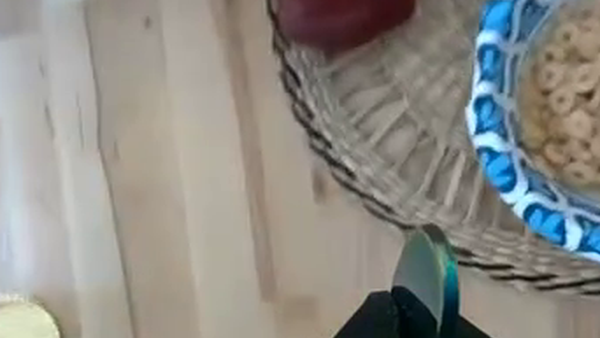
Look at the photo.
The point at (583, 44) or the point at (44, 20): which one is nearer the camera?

The point at (583, 44).

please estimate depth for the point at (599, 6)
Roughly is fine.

Roughly 293 mm.

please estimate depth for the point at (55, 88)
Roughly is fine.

It's roughly 412 mm from the lens.

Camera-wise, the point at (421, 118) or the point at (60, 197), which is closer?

The point at (421, 118) is in front.

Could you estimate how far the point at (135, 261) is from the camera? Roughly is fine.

It's roughly 386 mm from the lens.

